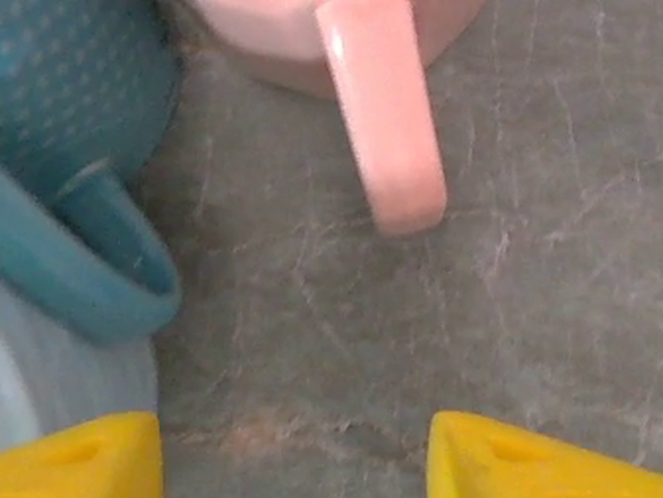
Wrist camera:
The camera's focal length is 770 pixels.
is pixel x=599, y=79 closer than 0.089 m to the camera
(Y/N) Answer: N.
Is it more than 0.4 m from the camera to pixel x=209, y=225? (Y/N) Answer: N.
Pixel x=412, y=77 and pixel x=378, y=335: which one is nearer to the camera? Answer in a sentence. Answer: Pixel x=412, y=77 sits closer.
